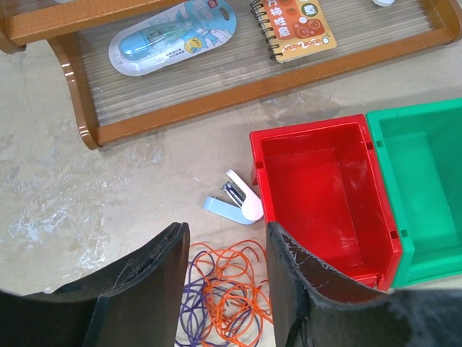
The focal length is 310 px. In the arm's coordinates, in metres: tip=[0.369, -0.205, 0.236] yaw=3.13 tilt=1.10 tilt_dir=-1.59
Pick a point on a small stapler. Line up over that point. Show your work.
Small stapler: pixel (245, 212)
Spot straight below the gripper: (231, 247)
Gap right in the image ≈ 0.016 m
Gap up in the image ≈ 0.036 m
Image right, in the arm's axes = (cos(yaw), sin(yaw)) = (cos(3.13), sin(3.13)) = (-1.000, 0.012)
Image up, in the arm's axes = (-sin(yaw), cos(yaw)) = (-0.012, -1.000)
Move = gap right × image right + gap up × image up = 0.016 × (-1.000, 0.012) + 0.036 × (-0.012, -1.000) = (-0.016, -0.036) m
Goal = tip + move = (0.369, -0.205) + (-0.016, -0.036) = (0.353, -0.241) m
Length of the move = √((-0.016)² + (-0.036)²) = 0.039 m
Lined up already (within 0.02 m)? 0.039 ≥ 0.02, so no
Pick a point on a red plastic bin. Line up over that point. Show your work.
Red plastic bin: pixel (317, 176)
Spot straight below the gripper: (231, 247)
Gap right in the image ≈ 0.103 m
Gap up in the image ≈ 0.084 m
Image right, in the arm's axes = (cos(yaw), sin(yaw)) = (cos(3.13), sin(3.13)) = (-1.000, 0.012)
Image up, in the arm's axes = (-sin(yaw), cos(yaw)) = (-0.012, -1.000)
Move = gap right × image right + gap up × image up = 0.103 × (-1.000, 0.012) + 0.084 × (-0.012, -1.000) = (-0.104, -0.083) m
Goal = tip + move = (0.369, -0.205) + (-0.104, -0.083) = (0.265, -0.288) m
Length of the move = √((-0.104)² + (-0.083)²) = 0.133 m
Lined up already (within 0.02 m)? 0.133 ≥ 0.02, so no
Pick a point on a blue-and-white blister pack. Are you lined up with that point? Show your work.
Blue-and-white blister pack: pixel (192, 28)
Spot straight below the gripper: (231, 247)
Gap right in the image ≈ -0.054 m
Gap up in the image ≈ 0.270 m
Image right, in the arm's axes = (cos(yaw), sin(yaw)) = (cos(3.13), sin(3.13)) = (-1.000, 0.012)
Image up, in the arm's axes = (-sin(yaw), cos(yaw)) = (-0.012, -1.000)
Move = gap right × image right + gap up × image up = -0.054 × (-1.000, 0.012) + 0.270 × (-0.012, -1.000) = (0.051, -0.271) m
Goal = tip + move = (0.369, -0.205) + (0.051, -0.271) = (0.420, -0.476) m
Length of the move = √(0.051² + (-0.271)²) = 0.276 m
Lined up (within 0.02 m)? 0.276 ≥ 0.02, so no
